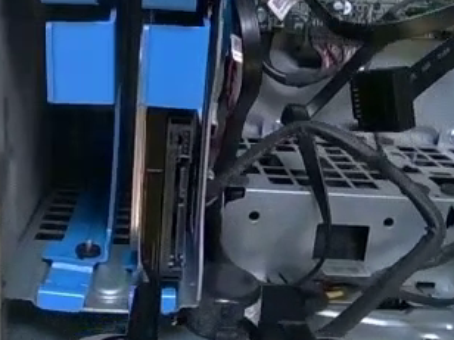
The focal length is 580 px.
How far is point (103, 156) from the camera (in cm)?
32.5
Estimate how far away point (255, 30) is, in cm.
21.3
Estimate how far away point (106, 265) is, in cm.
22.9
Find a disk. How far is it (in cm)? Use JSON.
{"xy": [171, 193], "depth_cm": 20.0}
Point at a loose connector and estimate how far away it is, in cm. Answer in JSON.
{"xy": [378, 100], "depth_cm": 12.7}
